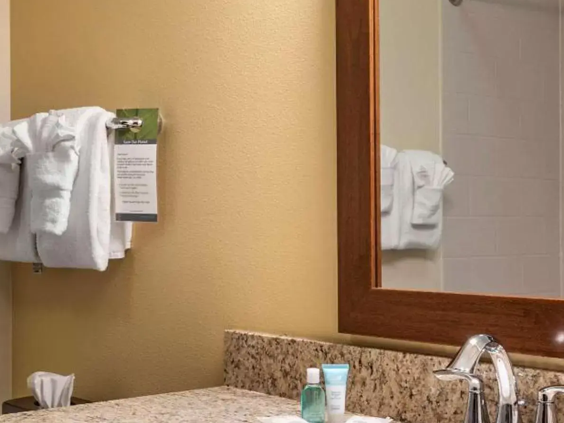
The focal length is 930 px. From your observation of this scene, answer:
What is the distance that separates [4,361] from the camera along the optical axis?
7.26 feet

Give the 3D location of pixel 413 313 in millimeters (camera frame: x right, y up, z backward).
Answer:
(189, -147, -1342)

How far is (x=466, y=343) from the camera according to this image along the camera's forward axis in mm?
1112

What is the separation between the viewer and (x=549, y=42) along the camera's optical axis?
3.99ft

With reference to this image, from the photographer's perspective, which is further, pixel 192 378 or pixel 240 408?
pixel 192 378

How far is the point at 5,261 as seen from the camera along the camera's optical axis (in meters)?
2.18

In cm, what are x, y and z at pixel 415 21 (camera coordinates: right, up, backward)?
(19, 27, -137)

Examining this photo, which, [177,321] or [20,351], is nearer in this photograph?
[177,321]

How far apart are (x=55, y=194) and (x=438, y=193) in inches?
31.0

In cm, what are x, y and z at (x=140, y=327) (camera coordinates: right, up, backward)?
(-29, -23, -186)

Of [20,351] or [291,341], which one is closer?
[291,341]

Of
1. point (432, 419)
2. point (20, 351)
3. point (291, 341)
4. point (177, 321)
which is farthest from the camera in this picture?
point (20, 351)

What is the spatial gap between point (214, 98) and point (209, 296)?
0.36 meters

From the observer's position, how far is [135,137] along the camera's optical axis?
1.82m

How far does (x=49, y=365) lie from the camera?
6.90 feet

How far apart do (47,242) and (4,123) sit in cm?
40

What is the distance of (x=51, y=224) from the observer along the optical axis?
5.80 ft

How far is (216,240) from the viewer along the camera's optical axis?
66.8 inches

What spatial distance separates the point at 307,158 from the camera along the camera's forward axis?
1526mm

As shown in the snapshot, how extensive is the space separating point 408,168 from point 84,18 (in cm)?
95

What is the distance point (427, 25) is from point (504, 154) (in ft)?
0.76

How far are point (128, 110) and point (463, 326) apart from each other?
0.86 meters

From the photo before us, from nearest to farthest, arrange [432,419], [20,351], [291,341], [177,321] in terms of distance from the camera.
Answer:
[432,419] < [291,341] < [177,321] < [20,351]
